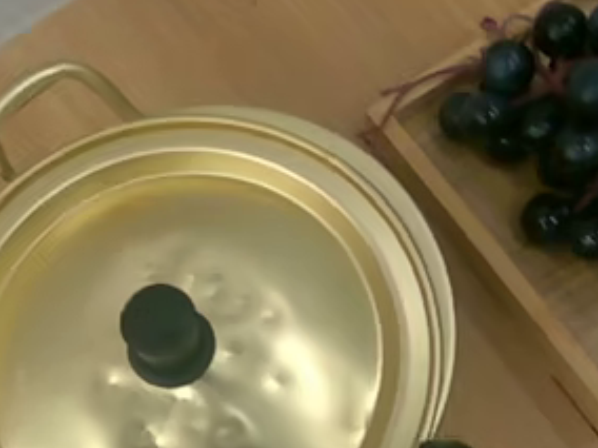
Is the black knob closer to the image's left edge than to its right edge? Answer in JSON. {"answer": "yes"}
In a per-half count of items, which half's total, left or right, does the black knob not add to? Answer in JSON. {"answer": "right"}
